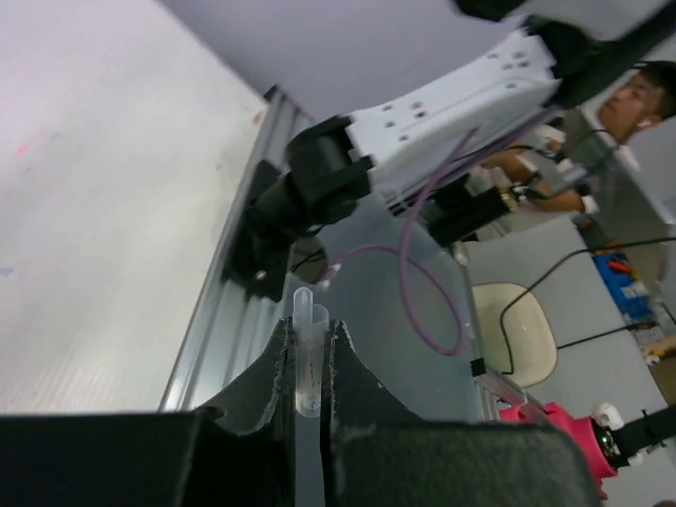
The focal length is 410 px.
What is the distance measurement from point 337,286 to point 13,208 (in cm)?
34.4

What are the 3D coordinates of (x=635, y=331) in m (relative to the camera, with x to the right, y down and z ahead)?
(1.509, 0.386, 2.112)

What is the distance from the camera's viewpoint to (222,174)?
1.548 feet

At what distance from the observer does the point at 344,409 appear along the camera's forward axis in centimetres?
7.5

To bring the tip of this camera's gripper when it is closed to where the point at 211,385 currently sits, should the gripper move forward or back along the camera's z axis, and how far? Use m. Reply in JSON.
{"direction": "forward", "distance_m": 0.187}

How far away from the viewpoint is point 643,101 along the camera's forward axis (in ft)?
3.950

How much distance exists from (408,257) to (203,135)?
16.08 inches

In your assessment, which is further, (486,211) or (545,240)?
(545,240)

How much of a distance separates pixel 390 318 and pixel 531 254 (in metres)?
2.188

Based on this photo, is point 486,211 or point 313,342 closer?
point 313,342

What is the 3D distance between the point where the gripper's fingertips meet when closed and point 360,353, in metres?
0.374

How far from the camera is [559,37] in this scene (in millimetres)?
364

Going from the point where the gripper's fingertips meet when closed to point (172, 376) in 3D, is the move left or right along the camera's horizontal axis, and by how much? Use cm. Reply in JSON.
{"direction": "left", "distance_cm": 12.4}

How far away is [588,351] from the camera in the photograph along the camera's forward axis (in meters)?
2.184

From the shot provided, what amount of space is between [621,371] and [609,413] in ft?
5.055

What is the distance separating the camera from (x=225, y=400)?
0.080m

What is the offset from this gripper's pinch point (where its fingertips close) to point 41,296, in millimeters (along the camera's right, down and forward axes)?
(-194, 2, 124)

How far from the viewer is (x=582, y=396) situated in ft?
6.882

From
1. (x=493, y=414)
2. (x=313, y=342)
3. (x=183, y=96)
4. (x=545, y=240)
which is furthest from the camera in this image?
(x=545, y=240)

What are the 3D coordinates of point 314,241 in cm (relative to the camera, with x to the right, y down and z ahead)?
(-4.0, -2.0, 54.1)

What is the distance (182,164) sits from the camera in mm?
431

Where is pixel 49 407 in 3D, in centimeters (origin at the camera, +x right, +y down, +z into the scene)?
(-17.9, 9.1, 24.7)

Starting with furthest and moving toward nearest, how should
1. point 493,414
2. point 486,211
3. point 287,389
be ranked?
point 486,211 > point 493,414 > point 287,389

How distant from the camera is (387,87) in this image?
66.1 centimetres

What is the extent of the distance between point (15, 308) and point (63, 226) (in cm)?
7.3

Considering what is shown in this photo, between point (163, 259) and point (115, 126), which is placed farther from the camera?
point (115, 126)

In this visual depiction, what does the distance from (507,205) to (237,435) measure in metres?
0.832
